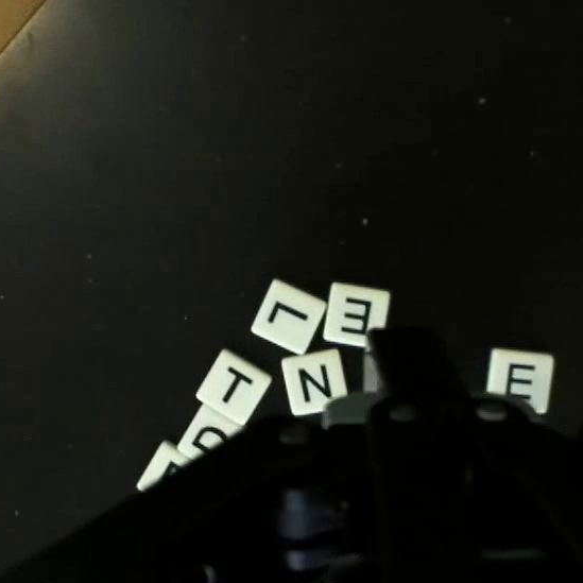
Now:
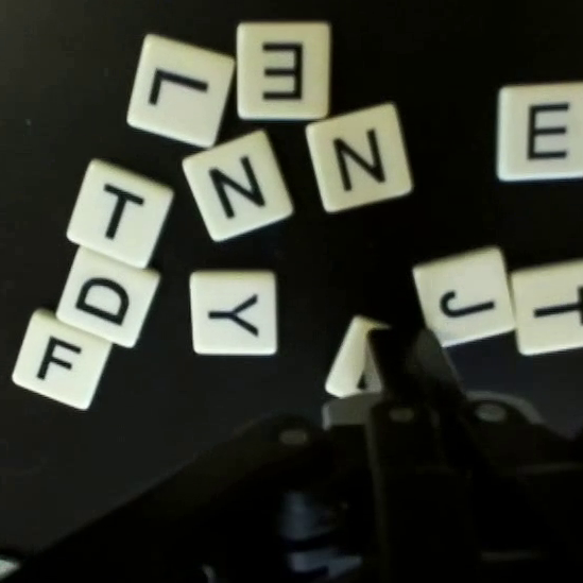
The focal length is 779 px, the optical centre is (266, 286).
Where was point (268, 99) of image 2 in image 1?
[343, 331]
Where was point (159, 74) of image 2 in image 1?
[277, 305]
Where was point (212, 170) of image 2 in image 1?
[300, 369]
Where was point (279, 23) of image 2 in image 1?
[359, 287]
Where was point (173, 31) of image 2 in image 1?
[291, 279]
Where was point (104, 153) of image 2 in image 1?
[232, 347]
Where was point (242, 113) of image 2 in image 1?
[326, 337]
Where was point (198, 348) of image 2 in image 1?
hidden
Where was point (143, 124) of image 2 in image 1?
[261, 333]
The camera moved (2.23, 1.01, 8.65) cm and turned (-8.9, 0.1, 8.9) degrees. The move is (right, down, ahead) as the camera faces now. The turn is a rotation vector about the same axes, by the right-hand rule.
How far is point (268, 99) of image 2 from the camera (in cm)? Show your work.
Same point in image 1: (343, 331)
Lens distortion: small
Without the rotation = (343, 331) rotated by (8.9, -0.1, -8.9) degrees = (339, 198)
Disparity in y = 198 - 99 = 99 px
Pixels from centre = 198 - 286 = -88 px
Depth = (focal length · move down - pixels from centre · move ahead) / disparity = (779 · 1.01 - (-88) · 8.65) / 99 = (786.79 - (-761.2)) / 99 = 1547.99 / 99 = 15.6 cm
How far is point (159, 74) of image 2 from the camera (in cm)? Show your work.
Same point in image 1: (277, 305)
Lens distortion: small
Without the rotation = (277, 305) rotated by (8.9, -0.1, -8.9) degrees = (269, 182)
Disparity in x = 269 - 159 = 110 px
Pixels from centre = 269 - 266 = 3 px
Depth = (focal length · move right - pixels from centre · move ahead) / disparity = (779 · 2.23 - 3 · 8.65) / 110 = (1737.17 - 25.95) / 110 = 1711.22 / 110 = 15.6 cm
